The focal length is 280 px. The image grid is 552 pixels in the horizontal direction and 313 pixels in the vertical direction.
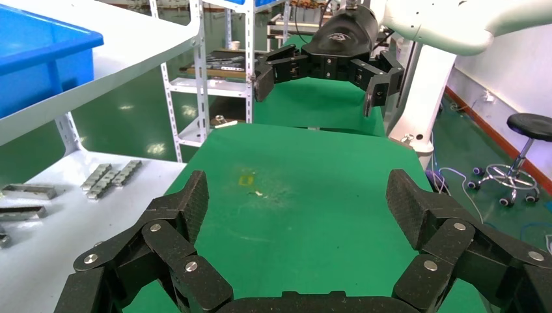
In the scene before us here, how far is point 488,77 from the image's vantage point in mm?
2780

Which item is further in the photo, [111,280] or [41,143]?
[41,143]

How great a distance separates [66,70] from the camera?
1.135 ft

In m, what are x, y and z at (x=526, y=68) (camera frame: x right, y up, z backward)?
(2.092, 0.762, -2.349)

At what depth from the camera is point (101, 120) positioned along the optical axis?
2386 millimetres

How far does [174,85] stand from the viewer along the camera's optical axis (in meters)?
1.413

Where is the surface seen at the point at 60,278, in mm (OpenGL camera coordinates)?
(-402, -220, -522)

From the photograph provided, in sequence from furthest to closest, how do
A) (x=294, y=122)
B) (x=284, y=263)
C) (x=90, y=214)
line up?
(x=294, y=122), (x=90, y=214), (x=284, y=263)

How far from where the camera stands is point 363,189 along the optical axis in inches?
24.69

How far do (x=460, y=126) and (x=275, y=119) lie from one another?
2.373 metres

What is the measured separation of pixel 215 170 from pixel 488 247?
596 mm

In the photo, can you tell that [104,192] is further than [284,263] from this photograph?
Yes

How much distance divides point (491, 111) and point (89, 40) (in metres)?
3.307

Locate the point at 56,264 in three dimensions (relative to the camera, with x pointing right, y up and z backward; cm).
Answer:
(-42.6, -20.2, -54.3)

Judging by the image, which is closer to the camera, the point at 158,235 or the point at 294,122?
the point at 158,235

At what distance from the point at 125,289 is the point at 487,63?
11.876 ft

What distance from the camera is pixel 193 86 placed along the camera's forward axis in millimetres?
1414

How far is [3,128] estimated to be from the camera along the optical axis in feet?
0.912

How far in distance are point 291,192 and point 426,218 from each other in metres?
0.491

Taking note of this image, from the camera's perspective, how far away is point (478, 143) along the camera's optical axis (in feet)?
8.434

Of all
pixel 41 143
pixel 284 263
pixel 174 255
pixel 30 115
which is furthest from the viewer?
pixel 41 143

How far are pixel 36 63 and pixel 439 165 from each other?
250.3 cm

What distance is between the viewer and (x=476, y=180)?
211.8cm
